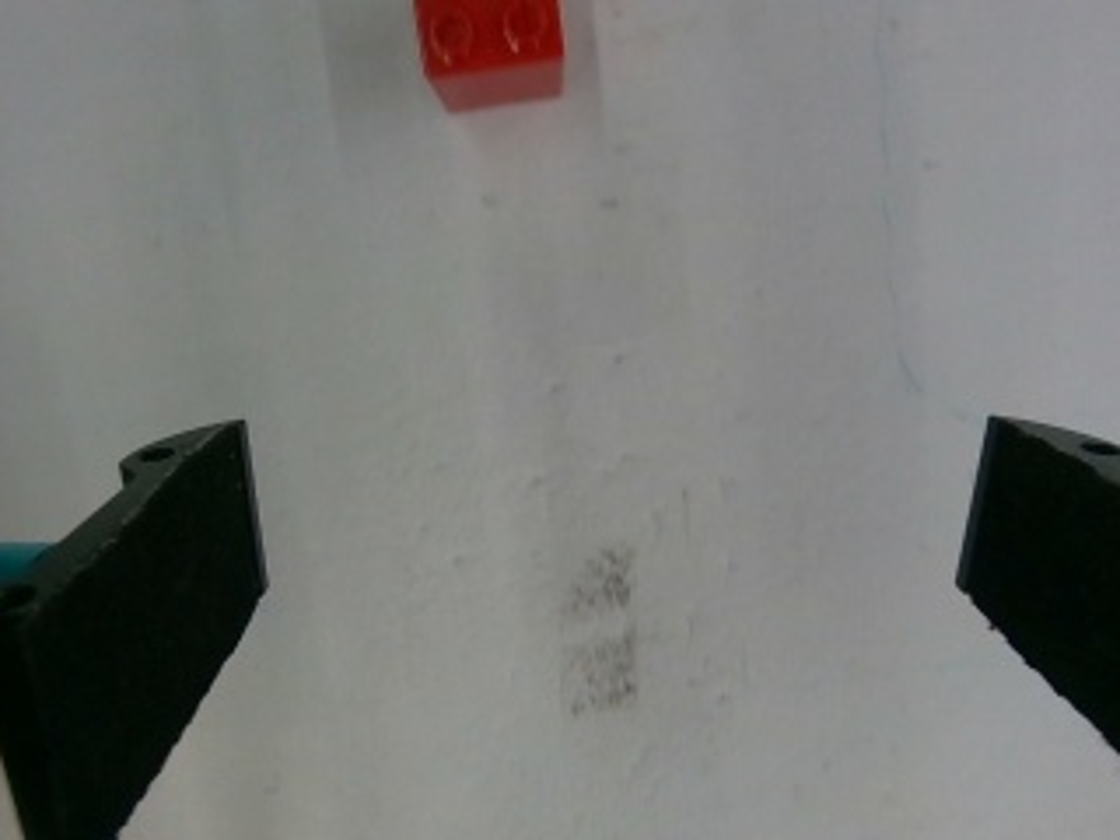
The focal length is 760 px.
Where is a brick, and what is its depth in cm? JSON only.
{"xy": [491, 47], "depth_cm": 17.2}
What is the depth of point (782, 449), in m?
0.213
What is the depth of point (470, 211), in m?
0.212
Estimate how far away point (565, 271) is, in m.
0.213
